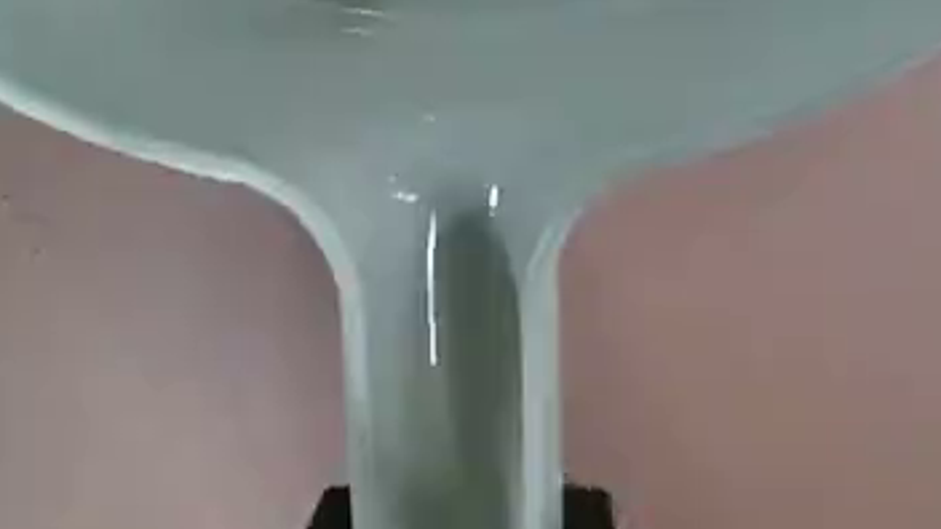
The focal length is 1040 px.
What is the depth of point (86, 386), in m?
0.505
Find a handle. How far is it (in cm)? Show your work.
Pixel: (447, 271)
Endpoints: (354, 498), (559, 480)
Size in pixels = sqrt((559 - 354)**2 + (498 - 480)**2) = 206 px
Real size ~ 2.7 cm
Distance from the camera = focal length * real size / size in pixels = 1040 * 2.7 / 206 = 13.6 cm
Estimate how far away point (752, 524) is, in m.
0.491
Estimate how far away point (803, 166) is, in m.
0.443
